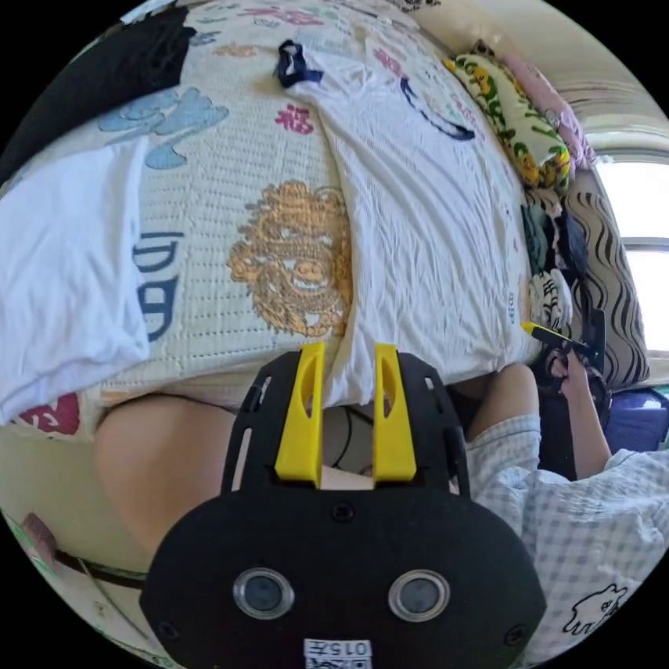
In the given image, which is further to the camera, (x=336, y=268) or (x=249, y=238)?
(x=336, y=268)

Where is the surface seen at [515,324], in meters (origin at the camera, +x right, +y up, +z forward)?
(0.539, 0.034, 0.521)

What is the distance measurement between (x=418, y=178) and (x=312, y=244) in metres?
0.24

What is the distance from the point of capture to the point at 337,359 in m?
0.21

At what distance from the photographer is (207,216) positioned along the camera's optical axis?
161 mm

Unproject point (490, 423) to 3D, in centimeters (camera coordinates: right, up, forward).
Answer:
(40.3, -23.0, 45.1)

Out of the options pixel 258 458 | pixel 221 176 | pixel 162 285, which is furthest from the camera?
pixel 221 176

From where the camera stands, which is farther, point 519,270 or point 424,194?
point 519,270

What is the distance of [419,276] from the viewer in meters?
0.29

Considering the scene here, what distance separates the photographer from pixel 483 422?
476 mm

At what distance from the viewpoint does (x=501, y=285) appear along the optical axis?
450mm

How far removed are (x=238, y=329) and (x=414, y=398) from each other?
0.13m

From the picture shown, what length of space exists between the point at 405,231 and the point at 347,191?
0.321 feet

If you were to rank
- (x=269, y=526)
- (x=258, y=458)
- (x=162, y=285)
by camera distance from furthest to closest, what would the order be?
(x=162, y=285), (x=258, y=458), (x=269, y=526)

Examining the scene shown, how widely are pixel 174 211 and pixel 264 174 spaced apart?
9.8 centimetres

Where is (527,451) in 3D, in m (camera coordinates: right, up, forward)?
(0.460, -0.281, 0.351)

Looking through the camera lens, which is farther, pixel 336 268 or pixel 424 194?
pixel 424 194

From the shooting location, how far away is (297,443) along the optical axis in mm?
69

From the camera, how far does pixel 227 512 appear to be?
0.04 meters

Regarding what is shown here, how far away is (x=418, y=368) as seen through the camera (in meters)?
0.10

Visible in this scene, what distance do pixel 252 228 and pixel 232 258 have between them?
3.7 centimetres

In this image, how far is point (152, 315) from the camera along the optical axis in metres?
0.13
